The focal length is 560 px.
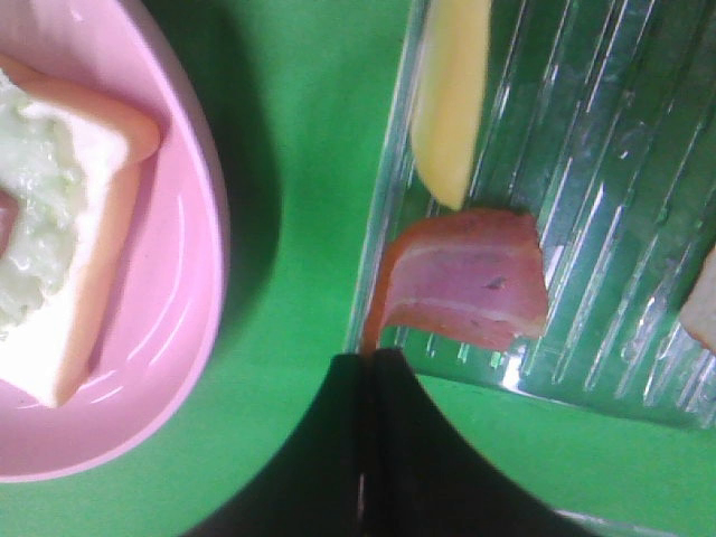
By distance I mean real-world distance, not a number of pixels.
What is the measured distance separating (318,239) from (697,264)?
0.117 metres

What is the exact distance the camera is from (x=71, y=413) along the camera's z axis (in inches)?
8.13

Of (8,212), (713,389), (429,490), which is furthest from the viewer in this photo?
(713,389)

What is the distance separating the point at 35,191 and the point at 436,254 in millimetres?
115

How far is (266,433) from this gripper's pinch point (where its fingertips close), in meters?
0.114

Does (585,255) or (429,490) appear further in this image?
(585,255)

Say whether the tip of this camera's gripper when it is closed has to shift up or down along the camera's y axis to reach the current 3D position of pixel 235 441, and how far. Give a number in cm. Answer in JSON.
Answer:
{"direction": "down", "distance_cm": 4.5}

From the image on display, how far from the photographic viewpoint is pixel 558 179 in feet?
0.544

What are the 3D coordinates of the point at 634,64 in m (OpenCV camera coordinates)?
(0.074, -0.049, 0.151)

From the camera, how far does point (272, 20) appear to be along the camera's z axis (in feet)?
0.516

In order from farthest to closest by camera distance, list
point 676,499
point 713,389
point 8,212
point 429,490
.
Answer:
point 676,499 > point 713,389 > point 8,212 > point 429,490

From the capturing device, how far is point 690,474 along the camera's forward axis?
0.205 meters

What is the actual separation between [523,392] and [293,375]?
8.3 cm

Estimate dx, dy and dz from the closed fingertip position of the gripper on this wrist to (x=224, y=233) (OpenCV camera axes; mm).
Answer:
(-37, -35, 35)

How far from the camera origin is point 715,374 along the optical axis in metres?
0.187

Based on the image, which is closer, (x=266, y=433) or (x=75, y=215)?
(x=75, y=215)

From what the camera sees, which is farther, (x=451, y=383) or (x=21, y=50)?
(x=451, y=383)

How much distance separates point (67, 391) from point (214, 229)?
94mm

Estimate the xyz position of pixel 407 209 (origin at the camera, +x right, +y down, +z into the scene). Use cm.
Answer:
(1.6, -1.2, 17.5)

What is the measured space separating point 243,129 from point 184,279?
2.05 inches

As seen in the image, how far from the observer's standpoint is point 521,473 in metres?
0.214

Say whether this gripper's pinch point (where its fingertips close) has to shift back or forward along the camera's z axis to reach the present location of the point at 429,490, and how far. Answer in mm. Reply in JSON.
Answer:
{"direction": "back", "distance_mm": 51}

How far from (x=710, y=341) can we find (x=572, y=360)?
43 millimetres

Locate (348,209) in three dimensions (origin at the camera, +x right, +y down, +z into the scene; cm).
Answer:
(-0.3, -1.2, 17.8)

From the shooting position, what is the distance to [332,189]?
0.176 meters

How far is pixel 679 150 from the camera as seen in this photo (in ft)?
0.521

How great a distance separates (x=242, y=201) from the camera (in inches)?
7.11
